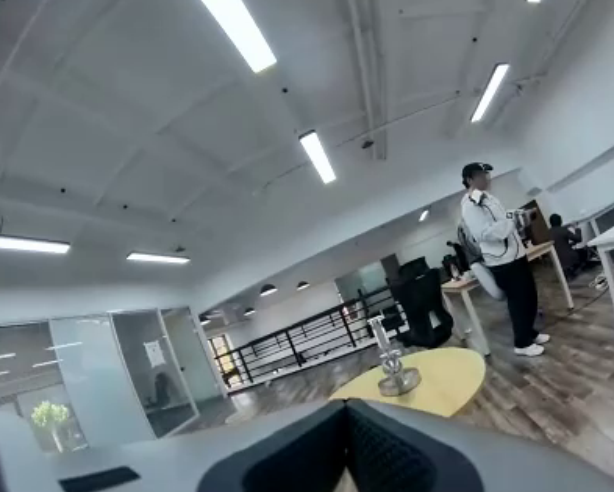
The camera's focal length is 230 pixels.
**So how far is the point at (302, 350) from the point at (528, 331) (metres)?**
4.560 metres

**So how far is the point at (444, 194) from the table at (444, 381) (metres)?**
4.599 metres

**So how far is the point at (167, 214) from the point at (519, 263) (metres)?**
5.378 metres

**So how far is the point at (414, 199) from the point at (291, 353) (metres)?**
4.316 metres

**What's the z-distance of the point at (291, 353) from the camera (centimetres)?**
508.4 centimetres

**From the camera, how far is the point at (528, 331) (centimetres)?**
140.7 centimetres

